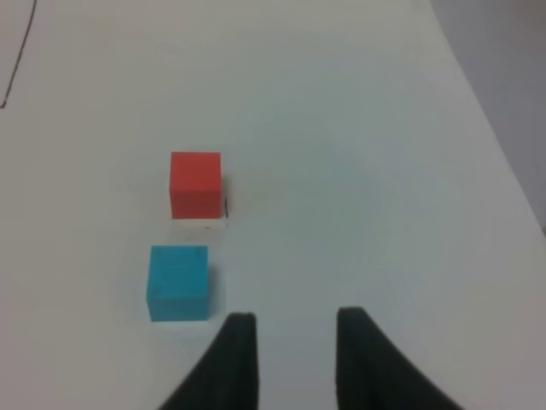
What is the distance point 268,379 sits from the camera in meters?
0.359

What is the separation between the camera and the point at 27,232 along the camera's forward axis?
413mm

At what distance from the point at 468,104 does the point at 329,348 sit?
336 millimetres

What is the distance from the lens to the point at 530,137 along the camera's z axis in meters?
0.499

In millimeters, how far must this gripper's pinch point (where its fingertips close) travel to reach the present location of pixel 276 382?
255

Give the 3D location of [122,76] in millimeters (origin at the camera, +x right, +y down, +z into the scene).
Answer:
(-158, -134, 542)

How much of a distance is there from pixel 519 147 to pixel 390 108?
132 millimetres

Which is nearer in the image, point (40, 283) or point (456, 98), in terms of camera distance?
point (40, 283)

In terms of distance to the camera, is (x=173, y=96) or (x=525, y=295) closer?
(x=525, y=295)

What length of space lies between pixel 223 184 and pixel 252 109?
4.14 inches

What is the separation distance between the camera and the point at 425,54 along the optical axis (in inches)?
24.52

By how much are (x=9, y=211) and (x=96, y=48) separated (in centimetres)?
22.7

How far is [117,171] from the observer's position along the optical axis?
461mm

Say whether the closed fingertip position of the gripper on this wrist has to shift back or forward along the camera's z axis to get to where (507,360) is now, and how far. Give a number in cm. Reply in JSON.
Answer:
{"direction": "back", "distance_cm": 2.9}

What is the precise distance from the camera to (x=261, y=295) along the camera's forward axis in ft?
1.309

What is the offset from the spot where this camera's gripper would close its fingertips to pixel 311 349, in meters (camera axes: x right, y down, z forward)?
(0.024, 0.074, 0.256)

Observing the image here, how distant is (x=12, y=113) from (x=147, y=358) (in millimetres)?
284

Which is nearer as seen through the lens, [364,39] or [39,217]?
[39,217]

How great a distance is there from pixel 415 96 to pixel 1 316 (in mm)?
446

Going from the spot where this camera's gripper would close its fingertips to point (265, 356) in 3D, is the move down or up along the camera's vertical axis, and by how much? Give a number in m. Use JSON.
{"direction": "down", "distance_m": 0.077}

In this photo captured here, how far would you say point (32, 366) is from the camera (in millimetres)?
348

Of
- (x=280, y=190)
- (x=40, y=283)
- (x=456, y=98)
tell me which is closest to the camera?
(x=40, y=283)

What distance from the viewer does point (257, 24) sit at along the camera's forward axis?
627 mm

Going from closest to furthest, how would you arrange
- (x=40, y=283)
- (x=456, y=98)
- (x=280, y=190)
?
(x=40, y=283)
(x=280, y=190)
(x=456, y=98)

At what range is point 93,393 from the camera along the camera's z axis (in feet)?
0.294

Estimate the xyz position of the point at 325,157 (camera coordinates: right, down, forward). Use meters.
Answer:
(0.048, -0.046, 0.498)

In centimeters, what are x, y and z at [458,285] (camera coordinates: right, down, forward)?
(14.8, 6.5, 42.3)
